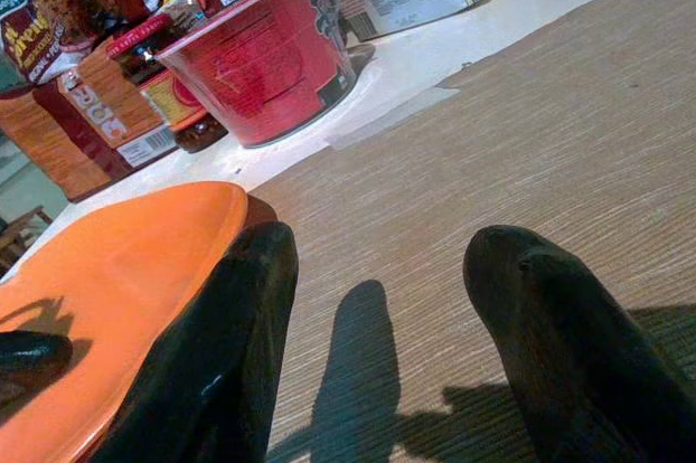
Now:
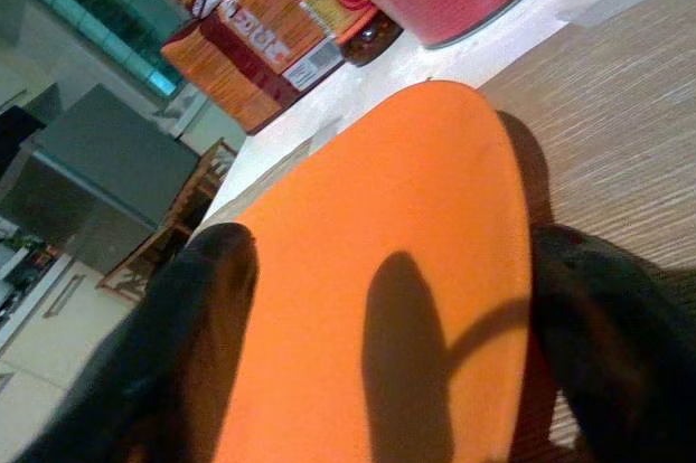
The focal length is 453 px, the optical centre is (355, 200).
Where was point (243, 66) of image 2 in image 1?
[75, 135]
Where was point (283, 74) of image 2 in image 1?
[117, 149]
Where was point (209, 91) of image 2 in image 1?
[33, 153]
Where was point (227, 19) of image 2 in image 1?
[66, 90]
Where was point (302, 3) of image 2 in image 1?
[143, 92]
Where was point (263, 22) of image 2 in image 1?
[103, 100]
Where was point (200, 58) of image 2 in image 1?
[29, 120]
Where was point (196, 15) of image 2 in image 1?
[32, 80]
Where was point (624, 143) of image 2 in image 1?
[331, 223]
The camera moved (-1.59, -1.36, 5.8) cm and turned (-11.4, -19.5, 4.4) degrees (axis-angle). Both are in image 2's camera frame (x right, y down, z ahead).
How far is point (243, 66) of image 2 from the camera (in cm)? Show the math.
In image 1: (75, 135)
Lens distortion: small
Corrected for the turn = (75, 135) rotated by (11.4, 19.5, -4.4) degrees = (243, 69)
Shift in y = 69 - 66 = 3 px, too small to triangulate
Depth ≈ 41.8 cm
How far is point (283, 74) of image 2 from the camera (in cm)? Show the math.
In image 1: (117, 149)
Lens distortion: small
Corrected for the turn = (117, 149) rotated by (11.4, 19.5, -4.4) degrees = (279, 76)
Shift in x = 279 - 283 = -4 px, too small to triangulate
Depth ≈ 41.6 cm
